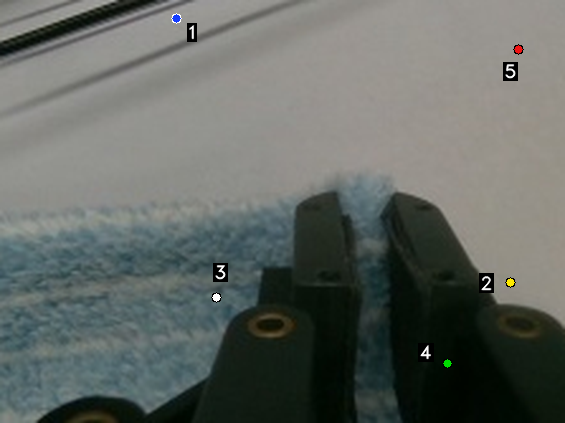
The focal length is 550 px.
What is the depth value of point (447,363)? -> Around 7.4 centimetres
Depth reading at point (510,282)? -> Around 16.7 centimetres
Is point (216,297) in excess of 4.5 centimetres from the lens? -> Yes
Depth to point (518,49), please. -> Around 21.5 centimetres
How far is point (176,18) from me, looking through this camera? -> Around 20.9 centimetres
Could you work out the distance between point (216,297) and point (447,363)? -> Around 4.8 centimetres
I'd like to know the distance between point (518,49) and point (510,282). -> Around 10.2 centimetres
